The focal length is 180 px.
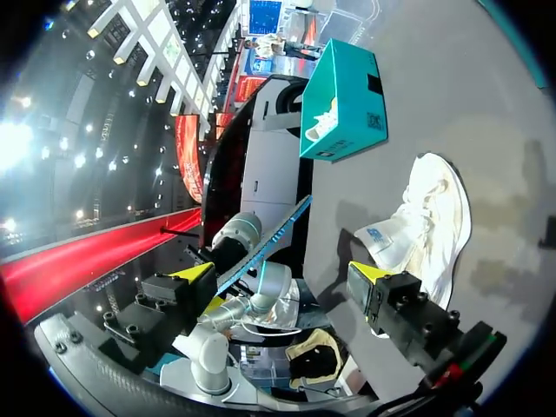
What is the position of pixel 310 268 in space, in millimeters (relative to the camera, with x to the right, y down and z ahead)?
(144, 345, 884)

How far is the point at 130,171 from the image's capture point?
12.780 feet

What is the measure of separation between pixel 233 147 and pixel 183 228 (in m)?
5.005

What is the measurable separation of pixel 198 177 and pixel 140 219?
2401 mm

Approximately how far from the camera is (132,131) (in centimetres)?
367.6

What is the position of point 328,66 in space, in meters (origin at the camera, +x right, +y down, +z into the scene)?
(0.155, -0.445, 0.482)

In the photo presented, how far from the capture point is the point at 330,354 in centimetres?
118.0

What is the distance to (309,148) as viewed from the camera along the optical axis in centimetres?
56.6

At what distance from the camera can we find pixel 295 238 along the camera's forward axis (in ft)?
8.675

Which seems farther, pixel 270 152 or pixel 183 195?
pixel 183 195

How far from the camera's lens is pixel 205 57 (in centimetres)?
542.6

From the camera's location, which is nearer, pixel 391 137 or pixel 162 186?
pixel 391 137

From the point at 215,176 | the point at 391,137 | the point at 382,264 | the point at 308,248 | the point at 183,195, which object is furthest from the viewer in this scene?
the point at 183,195

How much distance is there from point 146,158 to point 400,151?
618.8cm

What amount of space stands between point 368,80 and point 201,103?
744.4 cm

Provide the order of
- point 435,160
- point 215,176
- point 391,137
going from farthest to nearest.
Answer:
point 215,176 → point 391,137 → point 435,160

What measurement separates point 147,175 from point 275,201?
462.4 cm

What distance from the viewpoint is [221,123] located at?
5.786m

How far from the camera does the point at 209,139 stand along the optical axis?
583.5 cm

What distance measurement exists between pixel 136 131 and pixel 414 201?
6063mm

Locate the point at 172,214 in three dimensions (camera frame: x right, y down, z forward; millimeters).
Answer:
(-4003, 512, 5870)

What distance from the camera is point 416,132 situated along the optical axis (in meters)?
0.276
